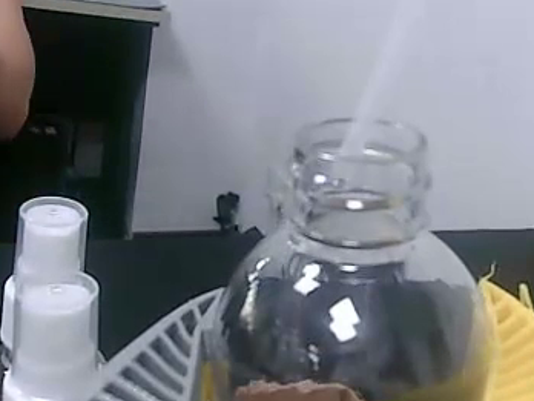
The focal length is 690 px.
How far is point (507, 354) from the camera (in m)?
0.111
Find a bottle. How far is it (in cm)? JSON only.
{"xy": [352, 324], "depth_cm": 10.4}
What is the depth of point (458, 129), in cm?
113.3
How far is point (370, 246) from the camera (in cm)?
10.8
